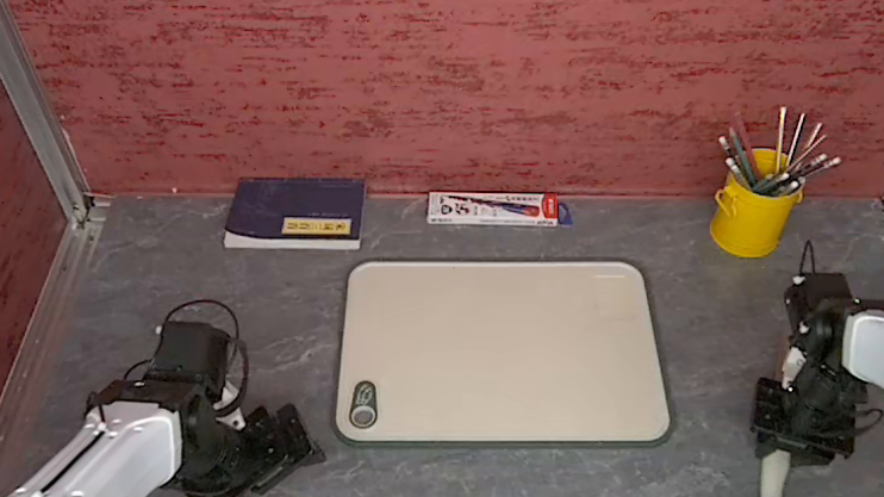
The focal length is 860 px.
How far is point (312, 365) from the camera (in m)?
1.059
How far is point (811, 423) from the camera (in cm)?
86.2
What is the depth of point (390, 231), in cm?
120.5
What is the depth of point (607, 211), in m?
1.231
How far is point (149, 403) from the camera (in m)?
0.645
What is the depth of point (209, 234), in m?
1.197
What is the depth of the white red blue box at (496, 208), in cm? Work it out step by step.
Physical span ≈ 21.1 cm
Endpoints: (422, 208), (571, 208)
Span in pixels = 571 - 422 = 149 px
Distance from the camera = focal length · physical span / span in pixels = 860 · 21.1 / 149 = 121.8 cm
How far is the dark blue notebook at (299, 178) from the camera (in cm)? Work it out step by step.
Physical span ≈ 18.2 cm
Endpoints: (236, 179), (362, 178)
Span in pixels = √((362 - 236)² + (179 - 178)²) = 126 px
Distance from the camera = focal length · physical span / span in pixels = 860 · 18.2 / 126 = 124.2 cm
